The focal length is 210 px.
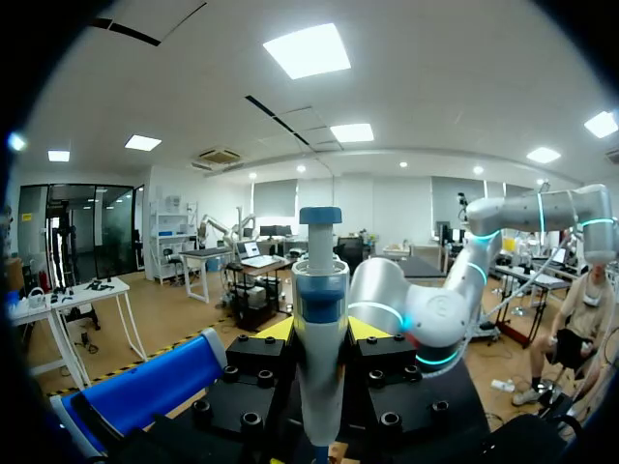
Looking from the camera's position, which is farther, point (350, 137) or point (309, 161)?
point (309, 161)

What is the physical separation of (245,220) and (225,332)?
1.89 meters

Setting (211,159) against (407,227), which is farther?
(407,227)

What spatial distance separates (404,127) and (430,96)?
0.89 metres

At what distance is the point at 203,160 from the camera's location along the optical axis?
12.189 feet

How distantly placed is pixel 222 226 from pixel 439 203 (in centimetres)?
495.4

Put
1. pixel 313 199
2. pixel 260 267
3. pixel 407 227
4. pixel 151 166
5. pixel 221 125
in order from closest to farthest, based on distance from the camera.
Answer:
pixel 260 267
pixel 221 125
pixel 151 166
pixel 407 227
pixel 313 199

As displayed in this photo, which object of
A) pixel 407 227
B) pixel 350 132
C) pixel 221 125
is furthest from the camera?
pixel 407 227

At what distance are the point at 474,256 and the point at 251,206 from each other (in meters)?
6.40

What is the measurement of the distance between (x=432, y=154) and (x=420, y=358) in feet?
12.70

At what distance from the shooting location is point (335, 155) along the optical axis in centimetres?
370.6

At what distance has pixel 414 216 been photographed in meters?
4.85

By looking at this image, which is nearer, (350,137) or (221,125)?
(221,125)

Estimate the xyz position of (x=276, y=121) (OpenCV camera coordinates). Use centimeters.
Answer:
(-60.5, -167.7, 245.7)

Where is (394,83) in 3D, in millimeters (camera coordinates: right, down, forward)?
(753, -1604, 1518)

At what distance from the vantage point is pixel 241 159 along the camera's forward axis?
3995 millimetres

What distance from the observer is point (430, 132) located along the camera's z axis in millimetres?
2506

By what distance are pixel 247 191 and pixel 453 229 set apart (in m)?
6.18

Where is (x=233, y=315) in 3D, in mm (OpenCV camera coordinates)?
(-1127, 968, 2404)

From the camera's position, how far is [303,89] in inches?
68.46

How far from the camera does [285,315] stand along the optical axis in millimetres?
2519

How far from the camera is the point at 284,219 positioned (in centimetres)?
582.9

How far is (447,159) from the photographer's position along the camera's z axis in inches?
126.46
